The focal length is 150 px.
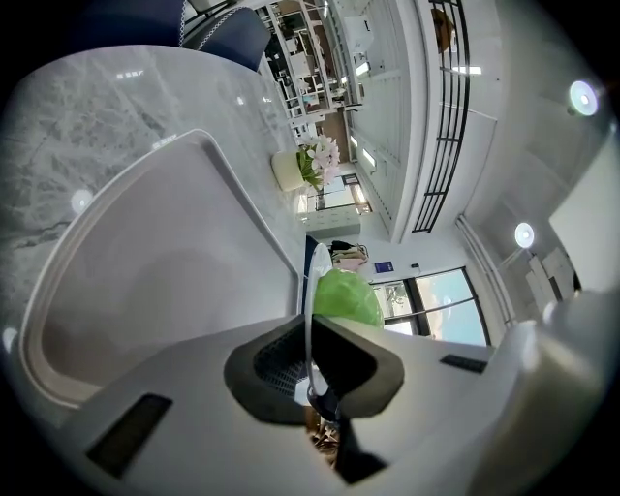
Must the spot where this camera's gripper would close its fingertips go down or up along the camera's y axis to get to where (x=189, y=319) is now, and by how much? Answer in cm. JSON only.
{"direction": "down", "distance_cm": 2.0}

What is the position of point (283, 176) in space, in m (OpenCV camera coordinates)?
(-0.078, -0.206, 0.413)

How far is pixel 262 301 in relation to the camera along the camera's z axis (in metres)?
0.246

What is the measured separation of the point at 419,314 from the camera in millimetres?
2800

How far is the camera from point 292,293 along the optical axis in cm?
38.0

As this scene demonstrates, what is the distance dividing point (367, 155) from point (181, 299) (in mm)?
5211

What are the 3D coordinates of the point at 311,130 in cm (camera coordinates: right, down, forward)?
(7.4, -394.0, 425.9)

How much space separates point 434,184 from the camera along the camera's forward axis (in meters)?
2.546

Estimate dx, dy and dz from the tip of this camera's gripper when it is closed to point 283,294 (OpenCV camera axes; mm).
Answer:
(-69, 61, 222)

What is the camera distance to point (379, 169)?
397.6cm

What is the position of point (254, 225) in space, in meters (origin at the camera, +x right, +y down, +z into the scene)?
(-0.098, -0.036, 0.252)

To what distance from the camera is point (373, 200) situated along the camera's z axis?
16.186 ft

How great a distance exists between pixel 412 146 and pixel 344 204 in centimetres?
321.1

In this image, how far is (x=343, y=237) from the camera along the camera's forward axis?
428.6cm

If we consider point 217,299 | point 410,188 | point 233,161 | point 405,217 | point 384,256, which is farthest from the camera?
point 384,256

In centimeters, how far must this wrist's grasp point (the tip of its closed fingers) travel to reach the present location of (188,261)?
13.7

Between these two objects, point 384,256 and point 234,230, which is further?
point 384,256

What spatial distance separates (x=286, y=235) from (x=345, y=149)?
22.869ft

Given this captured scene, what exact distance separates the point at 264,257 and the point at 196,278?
15.1cm

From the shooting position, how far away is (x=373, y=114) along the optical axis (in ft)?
10.200

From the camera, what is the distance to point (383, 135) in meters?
3.091

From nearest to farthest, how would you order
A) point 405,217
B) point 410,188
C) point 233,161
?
point 233,161, point 410,188, point 405,217

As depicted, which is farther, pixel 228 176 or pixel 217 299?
pixel 228 176

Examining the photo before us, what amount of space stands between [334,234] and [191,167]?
4276 mm

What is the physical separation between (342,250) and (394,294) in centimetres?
174.1

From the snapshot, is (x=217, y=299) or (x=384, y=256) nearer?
(x=217, y=299)

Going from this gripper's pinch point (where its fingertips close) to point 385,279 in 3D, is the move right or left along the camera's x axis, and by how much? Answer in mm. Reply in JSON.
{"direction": "right", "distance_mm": 1853}
